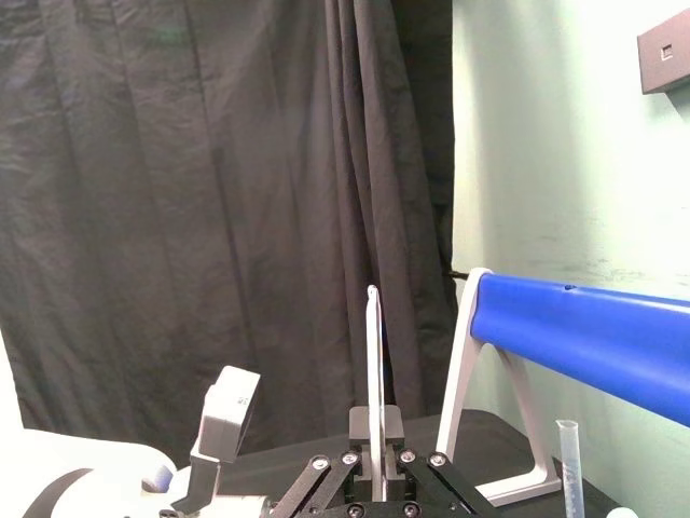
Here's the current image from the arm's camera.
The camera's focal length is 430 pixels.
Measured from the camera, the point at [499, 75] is 1.02 meters away.
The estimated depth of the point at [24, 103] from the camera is 1.12 meters.
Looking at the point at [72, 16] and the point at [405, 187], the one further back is the point at [72, 16].
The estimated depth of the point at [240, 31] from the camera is 1.10 meters.
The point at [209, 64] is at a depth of 1.11 meters.
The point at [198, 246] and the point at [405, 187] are 0.60 meters apart.
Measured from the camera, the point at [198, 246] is 1.13 meters away.
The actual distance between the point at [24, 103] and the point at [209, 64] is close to 0.51 meters.
